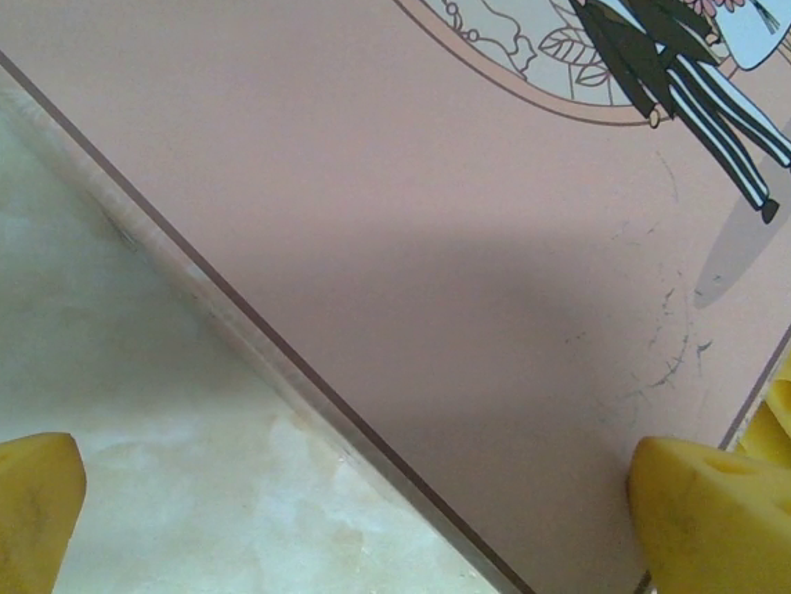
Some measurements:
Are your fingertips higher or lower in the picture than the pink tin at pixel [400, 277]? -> lower
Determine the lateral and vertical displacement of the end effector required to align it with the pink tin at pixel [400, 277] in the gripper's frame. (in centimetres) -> 0.7 cm right and 3.2 cm up
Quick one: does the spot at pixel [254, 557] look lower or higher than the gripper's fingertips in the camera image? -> lower
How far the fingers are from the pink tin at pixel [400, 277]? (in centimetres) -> 3.4 cm
